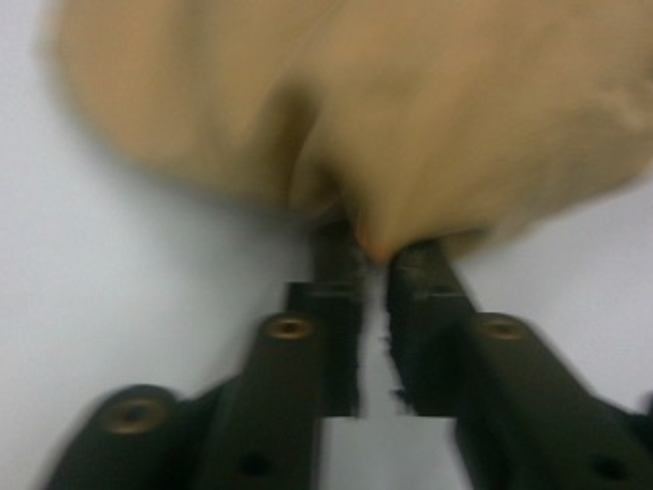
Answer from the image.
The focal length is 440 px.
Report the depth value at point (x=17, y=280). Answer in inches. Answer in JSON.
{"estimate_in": 5.9}
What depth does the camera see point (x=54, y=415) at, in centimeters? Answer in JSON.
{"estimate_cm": 13.4}
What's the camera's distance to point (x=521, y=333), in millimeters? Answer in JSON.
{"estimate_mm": 70}
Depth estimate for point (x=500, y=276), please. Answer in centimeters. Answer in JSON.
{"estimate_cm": 14.0}
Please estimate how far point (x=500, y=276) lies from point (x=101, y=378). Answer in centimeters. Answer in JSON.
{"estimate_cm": 12.9}
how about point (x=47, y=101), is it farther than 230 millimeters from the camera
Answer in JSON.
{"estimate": false}
